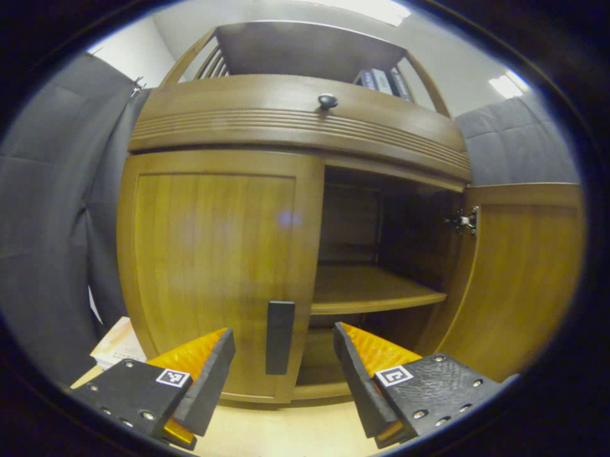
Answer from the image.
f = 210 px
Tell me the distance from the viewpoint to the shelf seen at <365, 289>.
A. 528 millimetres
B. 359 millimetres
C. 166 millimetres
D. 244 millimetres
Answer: B
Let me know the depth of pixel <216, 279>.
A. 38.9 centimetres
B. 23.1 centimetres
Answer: B
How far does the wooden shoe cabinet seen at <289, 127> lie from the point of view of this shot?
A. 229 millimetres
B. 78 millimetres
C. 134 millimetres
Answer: A
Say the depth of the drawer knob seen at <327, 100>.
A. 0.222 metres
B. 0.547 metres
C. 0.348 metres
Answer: A
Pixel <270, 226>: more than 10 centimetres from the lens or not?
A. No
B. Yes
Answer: B
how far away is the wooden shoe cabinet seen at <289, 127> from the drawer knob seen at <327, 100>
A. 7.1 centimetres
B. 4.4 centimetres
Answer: A
